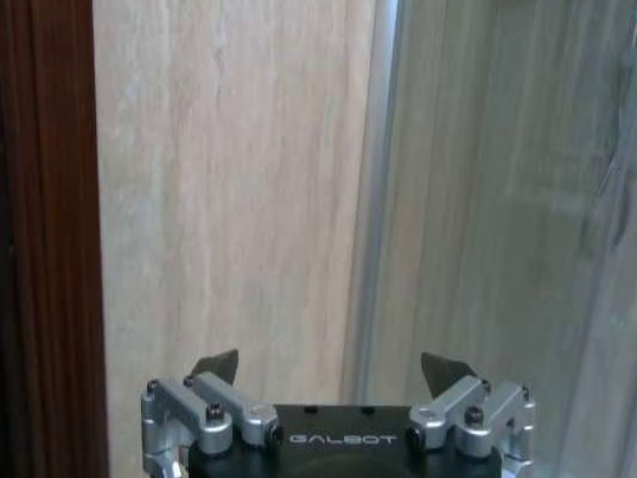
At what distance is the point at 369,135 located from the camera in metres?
0.670

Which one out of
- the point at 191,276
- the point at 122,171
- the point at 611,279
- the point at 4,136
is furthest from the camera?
the point at 611,279

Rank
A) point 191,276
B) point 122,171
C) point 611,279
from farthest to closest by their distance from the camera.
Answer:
point 611,279 > point 191,276 > point 122,171

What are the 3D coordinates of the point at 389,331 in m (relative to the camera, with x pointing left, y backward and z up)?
(-0.132, -0.720, -0.128)

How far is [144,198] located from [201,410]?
292mm

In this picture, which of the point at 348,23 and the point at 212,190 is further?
the point at 348,23

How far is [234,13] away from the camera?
0.425 metres

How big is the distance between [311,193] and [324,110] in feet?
0.310

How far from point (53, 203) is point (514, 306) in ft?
2.012

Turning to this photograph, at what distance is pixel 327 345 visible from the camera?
0.694m

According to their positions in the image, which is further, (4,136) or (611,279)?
(611,279)

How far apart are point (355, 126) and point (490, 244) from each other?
0.859 feet

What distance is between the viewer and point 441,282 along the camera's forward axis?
0.673 meters

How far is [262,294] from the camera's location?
0.536m

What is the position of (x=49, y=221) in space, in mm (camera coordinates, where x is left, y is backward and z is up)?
(212, -298, 11)

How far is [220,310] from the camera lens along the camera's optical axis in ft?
1.567

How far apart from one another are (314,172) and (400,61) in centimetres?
22.5

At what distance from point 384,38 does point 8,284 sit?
57.0 cm

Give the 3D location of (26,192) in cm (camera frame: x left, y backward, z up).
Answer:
(22.2, -28.7, 2.6)

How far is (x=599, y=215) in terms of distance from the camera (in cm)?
53.3

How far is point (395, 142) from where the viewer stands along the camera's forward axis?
0.680 meters

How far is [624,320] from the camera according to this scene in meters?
0.539
